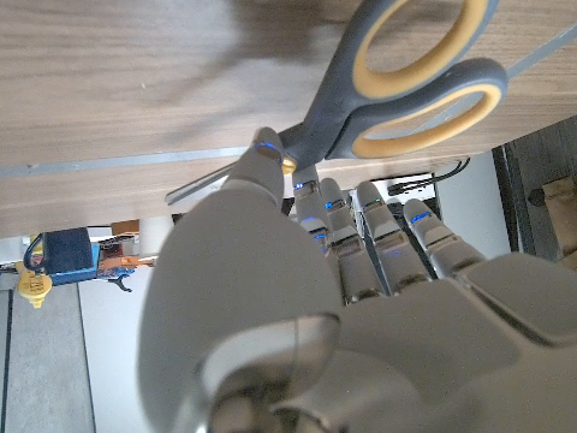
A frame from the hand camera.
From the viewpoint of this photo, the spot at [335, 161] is 337 mm away.
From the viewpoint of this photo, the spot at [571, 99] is 265 mm away.
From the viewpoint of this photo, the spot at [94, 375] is 1895 mm away.
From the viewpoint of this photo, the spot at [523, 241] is 1489 mm away.
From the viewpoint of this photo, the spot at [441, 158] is 420 mm away.
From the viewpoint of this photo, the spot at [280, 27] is 118 mm away.
